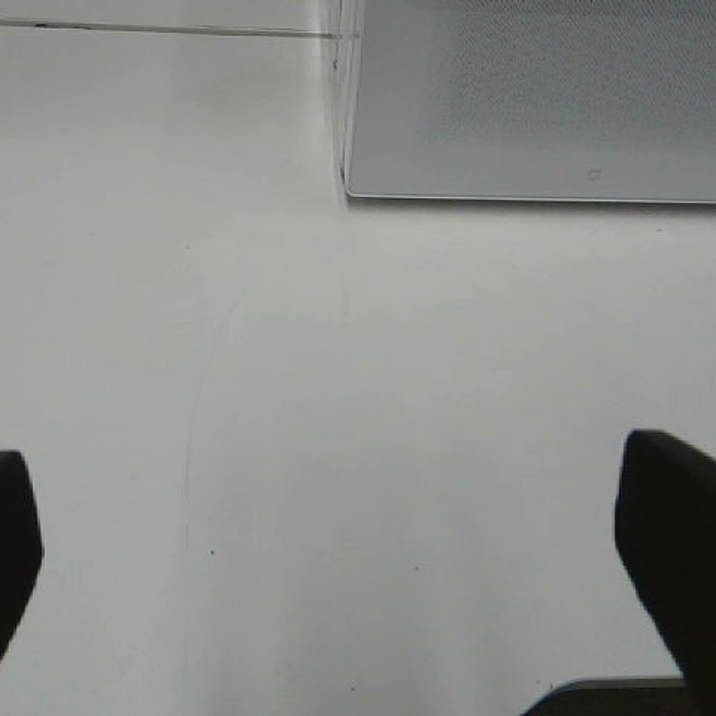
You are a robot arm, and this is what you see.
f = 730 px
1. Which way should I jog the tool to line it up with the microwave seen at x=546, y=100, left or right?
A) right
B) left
A) right
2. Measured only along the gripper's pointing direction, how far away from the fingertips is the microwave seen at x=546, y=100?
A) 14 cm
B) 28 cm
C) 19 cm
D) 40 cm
D) 40 cm
